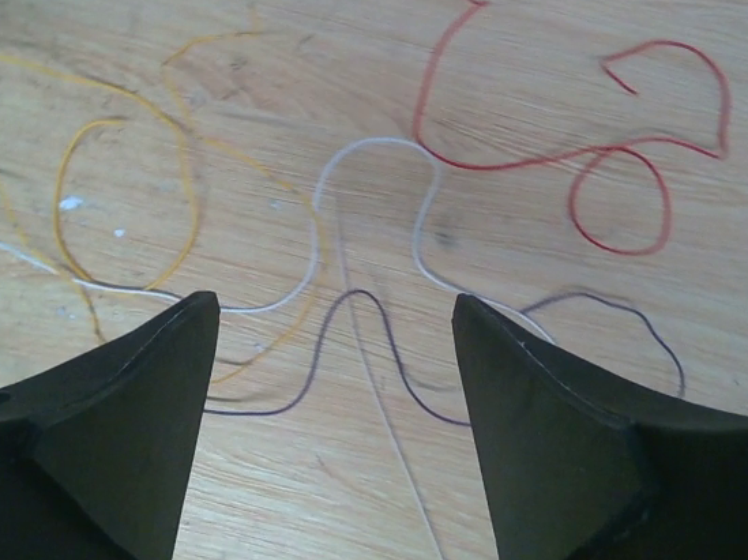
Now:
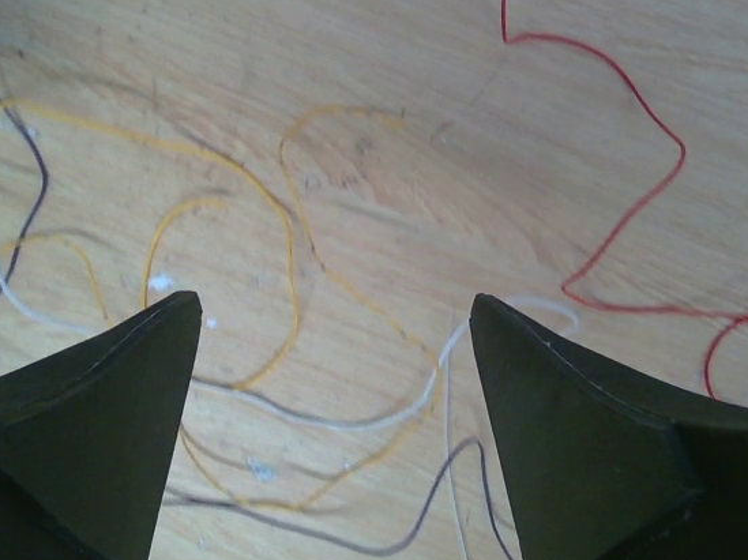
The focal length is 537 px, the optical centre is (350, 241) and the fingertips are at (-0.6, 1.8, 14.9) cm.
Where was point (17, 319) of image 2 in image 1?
out of view
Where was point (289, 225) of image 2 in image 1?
[182, 137]
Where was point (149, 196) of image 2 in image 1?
[55, 131]
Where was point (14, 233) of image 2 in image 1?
out of view
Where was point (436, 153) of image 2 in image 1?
[302, 61]
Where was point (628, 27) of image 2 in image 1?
out of view
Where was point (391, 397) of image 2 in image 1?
[292, 276]
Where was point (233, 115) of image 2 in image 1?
[124, 54]
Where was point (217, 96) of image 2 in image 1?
[109, 40]
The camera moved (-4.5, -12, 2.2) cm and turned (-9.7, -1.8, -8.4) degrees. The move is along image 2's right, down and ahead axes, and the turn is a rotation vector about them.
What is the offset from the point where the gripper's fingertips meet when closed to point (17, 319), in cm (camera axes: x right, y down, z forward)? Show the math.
In image 1: out of view, so can't triangulate
Depth by eye ≈ 28.6 cm
Right of the camera ≈ -18.0 cm
Down from the camera ≈ 4.2 cm
Offset = (right, down, depth) - fingertips = (-18.0, 4.2, 28.6) - (-0.6, 1.8, 14.9) = (-17.4, 2.4, 13.7) cm
Between the fingers? no
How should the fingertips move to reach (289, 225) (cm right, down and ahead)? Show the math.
In image 1: (182, 137)
Lens distortion: small
Without the rotation = (182, 137) rotated by (9.7, 1.8, 8.4) degrees = (217, 16)
Shift in y = 16 - 225 = -209 px
Pixels from centre = 16 - 241 = -225 px
Depth = (focal length × move down - pixels from centre × move ahead) / shift = (537 × (-12) - (-225) × 2.2) / (-209) = (-6444 - (-495)) / (-209) = -5949 / (-209) = 28.5 cm
Right of the camera = (x - centre x) × depth / focal length = (289 - 350) × 28.5 / 537 = -3.2 cm
Down from the camera = (y - centre y) × depth / focal length = (225 - 241) × 28.5 / 537 = -0.8 cm
Offset = (right, down, depth) - fingertips = (-3.2, -0.8, 28.5) - (-0.6, 1.8, 14.9) = (-2.6, -2.6, 13.6) cm
Between the fingers? no
